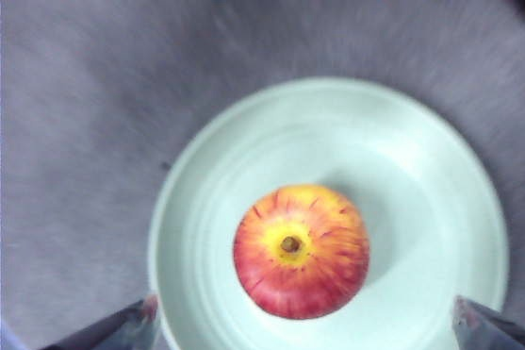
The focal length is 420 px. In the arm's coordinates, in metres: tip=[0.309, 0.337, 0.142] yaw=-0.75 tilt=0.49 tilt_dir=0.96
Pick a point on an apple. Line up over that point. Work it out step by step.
Apple: pixel (300, 250)
Going straight down, the gripper lands at: (316, 297)
Error right in the picture: about -0.008 m
Error up in the picture: about 0.022 m
Picture right, in the arm's axes = (cos(yaw), sin(yaw)) = (cos(-0.75), sin(-0.75)) = (0.732, -0.682)
Picture up, in the arm's axes = (-sin(yaw), cos(yaw)) = (0.682, 0.732)
Move = error right * picture right + error up * picture up = -0.008 * (0.732, -0.682) + 0.022 * (0.682, 0.732) = (0.009, 0.022) m
Target = tip + move = (0.309, 0.337) + (0.009, 0.022) = (0.318, 0.359) m
Length of the move = sqrt(0.009^2 + 0.022^2) = 0.024 m
Lined up to begin with (within 0.02 m)? 0.024 >= 0.02, so no
